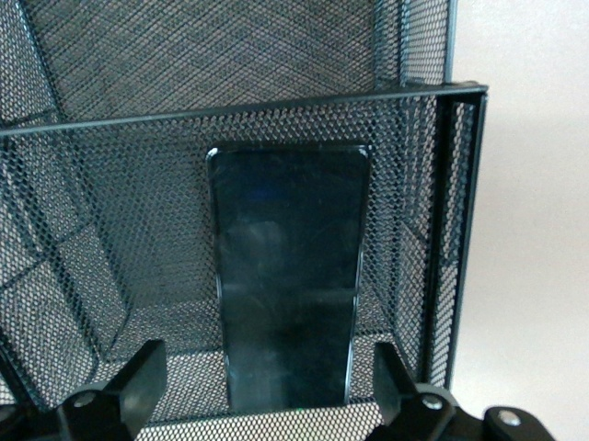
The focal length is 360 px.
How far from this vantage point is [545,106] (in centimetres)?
28.4

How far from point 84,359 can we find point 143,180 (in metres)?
0.142

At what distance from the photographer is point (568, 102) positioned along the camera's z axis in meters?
0.284

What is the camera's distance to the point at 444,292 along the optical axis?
181 mm

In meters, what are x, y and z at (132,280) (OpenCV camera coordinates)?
(-0.147, 0.053, 0.318)

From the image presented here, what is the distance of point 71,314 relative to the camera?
253 mm

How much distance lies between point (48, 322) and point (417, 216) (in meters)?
0.241

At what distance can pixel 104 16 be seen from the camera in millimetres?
239

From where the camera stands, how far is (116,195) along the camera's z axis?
0.285 meters

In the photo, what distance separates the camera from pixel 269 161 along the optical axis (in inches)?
5.87

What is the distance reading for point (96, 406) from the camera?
10.4cm

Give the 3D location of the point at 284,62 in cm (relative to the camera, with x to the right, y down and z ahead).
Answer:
(-0.9, -11.6, 25.8)

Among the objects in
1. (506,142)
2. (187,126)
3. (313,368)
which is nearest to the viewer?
(187,126)

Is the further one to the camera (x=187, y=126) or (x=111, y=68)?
(x=111, y=68)

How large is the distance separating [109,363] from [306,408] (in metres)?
0.170

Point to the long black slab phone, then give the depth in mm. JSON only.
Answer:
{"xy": [285, 266], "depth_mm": 170}

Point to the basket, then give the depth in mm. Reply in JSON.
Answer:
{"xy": [276, 107], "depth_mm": 126}

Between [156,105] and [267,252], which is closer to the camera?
[267,252]

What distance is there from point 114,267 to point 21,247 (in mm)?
100
